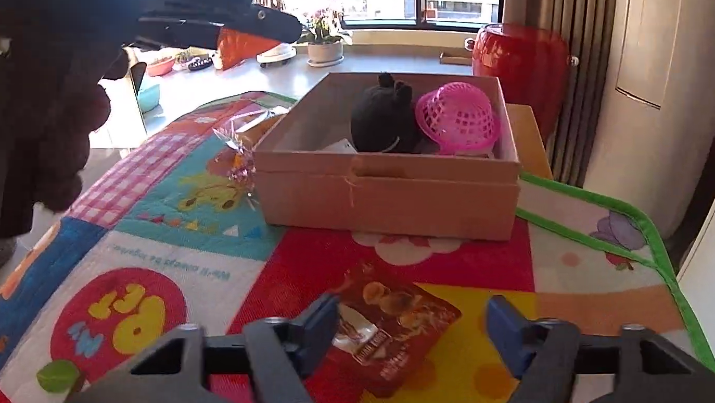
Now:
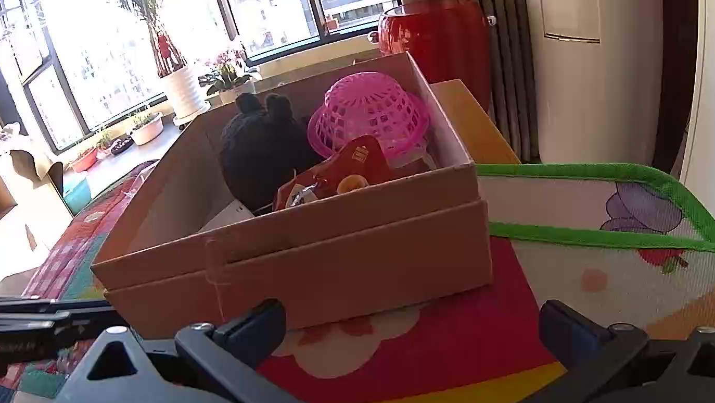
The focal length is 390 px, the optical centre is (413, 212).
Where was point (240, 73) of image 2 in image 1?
[333, 32]
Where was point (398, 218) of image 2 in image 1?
[468, 181]
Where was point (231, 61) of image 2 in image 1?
[328, 19]
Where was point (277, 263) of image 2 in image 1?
[391, 185]
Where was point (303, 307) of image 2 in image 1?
[392, 218]
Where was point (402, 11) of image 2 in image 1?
[500, 29]
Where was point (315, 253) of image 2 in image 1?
[415, 186]
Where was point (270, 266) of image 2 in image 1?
[385, 185]
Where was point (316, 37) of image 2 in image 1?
[412, 20]
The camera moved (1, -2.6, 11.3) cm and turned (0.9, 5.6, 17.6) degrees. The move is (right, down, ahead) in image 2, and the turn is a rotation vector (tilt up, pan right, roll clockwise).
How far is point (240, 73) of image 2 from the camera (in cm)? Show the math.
In image 1: (333, 32)
Lens distortion: too large to triangulate
Depth: about 234.0 cm
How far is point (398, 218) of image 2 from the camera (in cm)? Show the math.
In image 1: (468, 181)
Lens distortion: small
With the camera's turn undone = (468, 181) rotated by (-0.9, -5.6, -17.6) degrees = (419, 178)
Disparity in y = 178 - 218 = -40 px
Pixels from centre = 178 - 212 = -34 px
Depth = (focal length * move down - pixels from centre * move ahead) / disparity = (390 * (-2.6) - (-34) * 11.3) / (-40) = (-1014 - (-384.2)) / (-40) = -629.8 / (-40) = 15.7 cm
